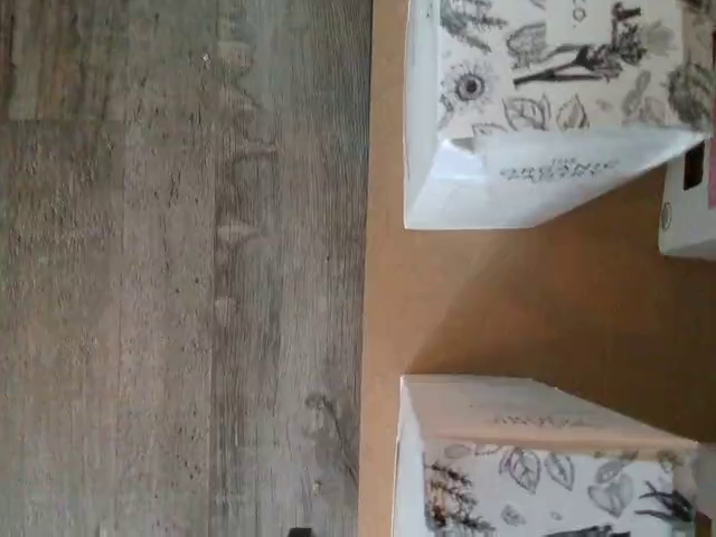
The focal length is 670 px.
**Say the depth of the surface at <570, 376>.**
33.5 cm

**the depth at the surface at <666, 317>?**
33.5 cm

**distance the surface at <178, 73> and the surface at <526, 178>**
29.9 cm

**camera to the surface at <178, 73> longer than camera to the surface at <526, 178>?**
Yes

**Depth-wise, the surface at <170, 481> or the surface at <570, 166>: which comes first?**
The surface at <570, 166>

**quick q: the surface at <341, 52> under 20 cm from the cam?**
No

